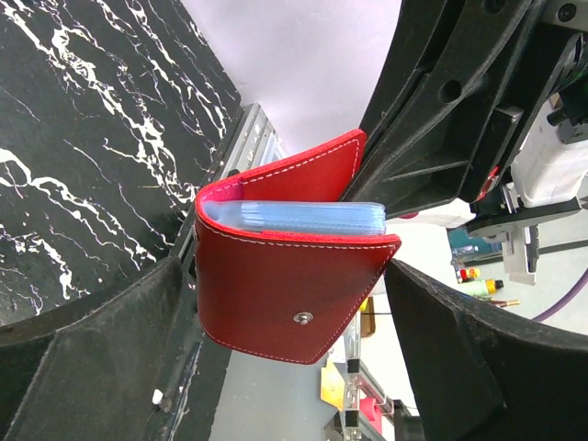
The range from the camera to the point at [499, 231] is 48 cm.
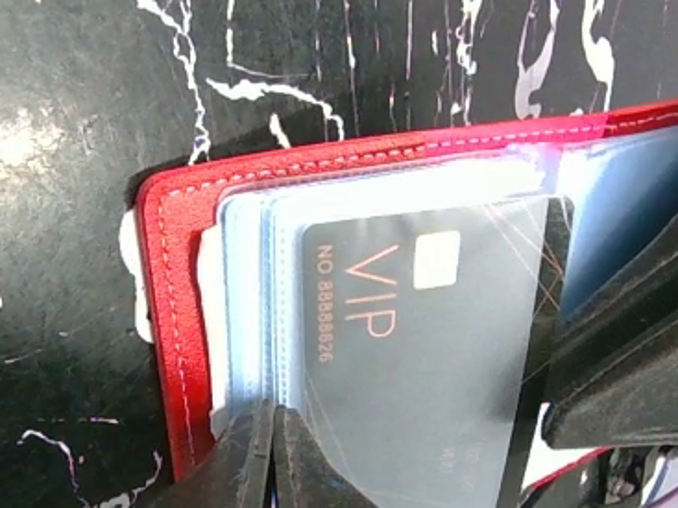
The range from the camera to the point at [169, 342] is 13 cm.
